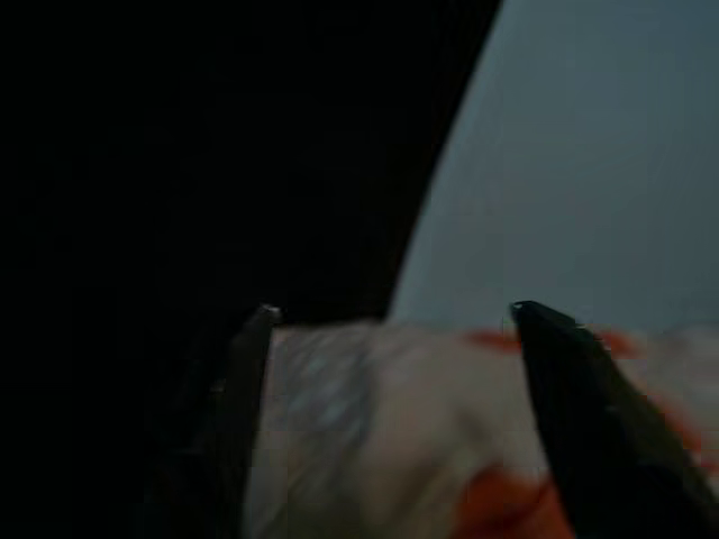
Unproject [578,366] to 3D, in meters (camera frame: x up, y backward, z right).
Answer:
(-0.018, -0.082, 0.039)

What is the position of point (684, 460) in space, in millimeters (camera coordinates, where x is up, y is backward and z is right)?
(-28, -67, 47)

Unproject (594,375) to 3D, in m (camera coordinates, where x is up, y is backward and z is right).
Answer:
(-0.018, -0.078, 0.040)

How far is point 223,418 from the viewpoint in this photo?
0.246ft

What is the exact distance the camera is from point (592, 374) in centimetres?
7.9

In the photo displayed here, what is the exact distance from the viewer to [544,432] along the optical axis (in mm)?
93

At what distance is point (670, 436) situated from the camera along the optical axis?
71 millimetres

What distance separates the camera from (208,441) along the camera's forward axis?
69mm

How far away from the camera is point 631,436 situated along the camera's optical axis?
2.71 inches

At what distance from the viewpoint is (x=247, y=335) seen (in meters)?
0.090

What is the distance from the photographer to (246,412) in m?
0.090

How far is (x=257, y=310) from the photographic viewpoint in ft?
0.334

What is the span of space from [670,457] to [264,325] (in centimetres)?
7.9
